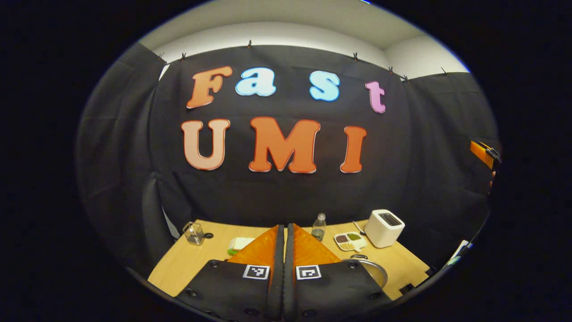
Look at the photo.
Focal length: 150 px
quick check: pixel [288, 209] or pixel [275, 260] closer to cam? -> Pixel [275, 260].
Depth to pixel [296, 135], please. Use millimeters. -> Looks like 598mm.
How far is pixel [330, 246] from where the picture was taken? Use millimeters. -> Close to 435mm.
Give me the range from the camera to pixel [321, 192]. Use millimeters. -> 690mm from the camera.
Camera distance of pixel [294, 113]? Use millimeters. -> About 583mm.
